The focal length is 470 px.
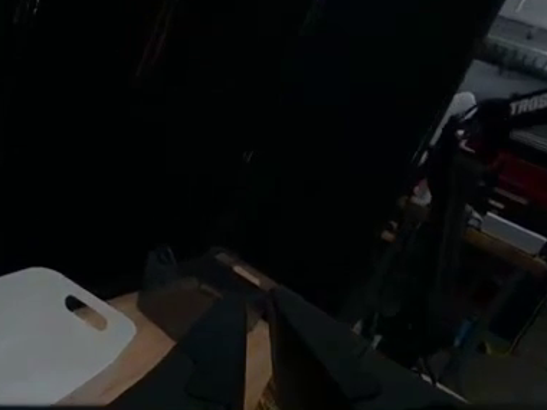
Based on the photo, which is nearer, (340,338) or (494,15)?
(340,338)

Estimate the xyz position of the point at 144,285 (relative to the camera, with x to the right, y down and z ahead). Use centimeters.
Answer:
(-18.1, 11.3, 63.0)

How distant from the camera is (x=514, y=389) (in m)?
3.19

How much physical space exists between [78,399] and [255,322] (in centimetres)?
40.8

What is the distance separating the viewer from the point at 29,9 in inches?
50.09

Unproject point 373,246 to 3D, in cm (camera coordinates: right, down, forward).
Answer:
(28.9, 12.6, 142.2)

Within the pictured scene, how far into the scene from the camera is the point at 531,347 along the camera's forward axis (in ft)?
12.41

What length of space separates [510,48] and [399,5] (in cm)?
262.9

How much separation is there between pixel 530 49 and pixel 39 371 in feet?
12.80

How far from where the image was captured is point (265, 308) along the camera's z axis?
0.81m

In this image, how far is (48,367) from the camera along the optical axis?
44.5cm

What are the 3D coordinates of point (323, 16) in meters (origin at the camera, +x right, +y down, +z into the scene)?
(0.141, -0.560, 1.447)

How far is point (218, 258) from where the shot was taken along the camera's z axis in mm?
948

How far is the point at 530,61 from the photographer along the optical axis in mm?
3552

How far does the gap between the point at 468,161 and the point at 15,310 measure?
66.5cm

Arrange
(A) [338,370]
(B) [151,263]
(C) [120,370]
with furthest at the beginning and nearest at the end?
(B) [151,263]
(C) [120,370]
(A) [338,370]

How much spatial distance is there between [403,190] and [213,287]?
2.529 ft

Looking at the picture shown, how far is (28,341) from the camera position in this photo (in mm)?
461

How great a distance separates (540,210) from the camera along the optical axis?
10.683 ft

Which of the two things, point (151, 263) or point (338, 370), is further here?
point (151, 263)

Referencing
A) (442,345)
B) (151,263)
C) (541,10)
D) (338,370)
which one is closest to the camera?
(338,370)

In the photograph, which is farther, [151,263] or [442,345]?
[442,345]
